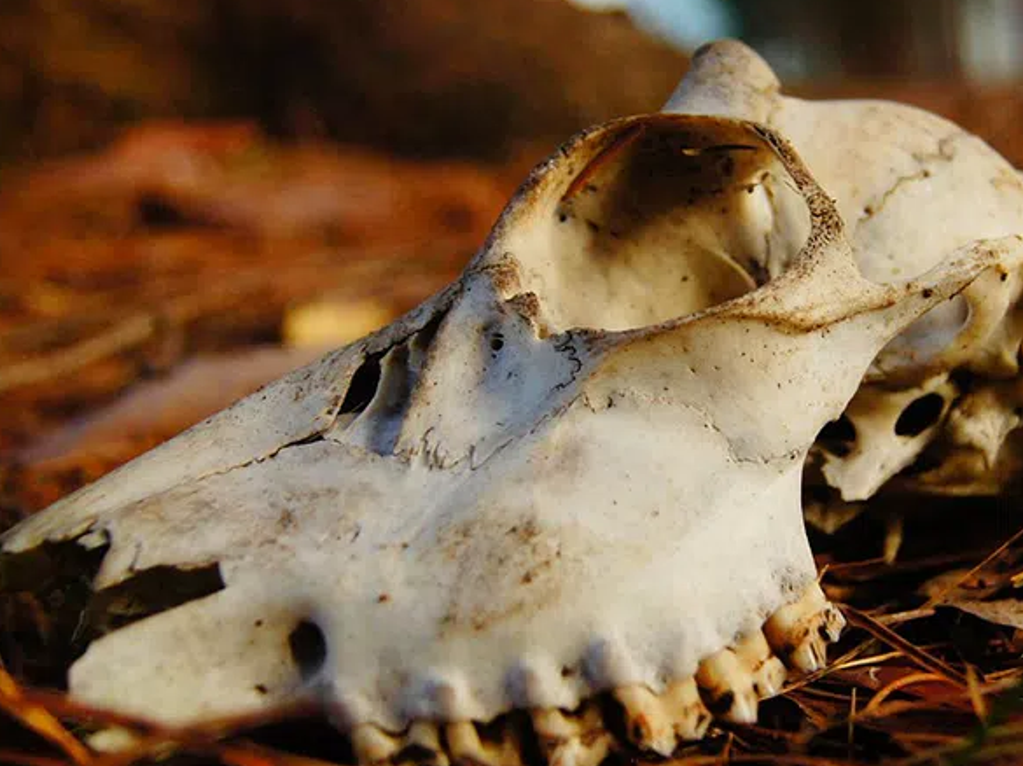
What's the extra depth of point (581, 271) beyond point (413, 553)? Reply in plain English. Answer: 5 cm behind.
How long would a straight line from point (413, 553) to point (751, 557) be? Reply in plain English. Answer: That's roughly 4 cm.
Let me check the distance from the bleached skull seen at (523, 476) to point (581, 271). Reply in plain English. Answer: Around 5 cm.
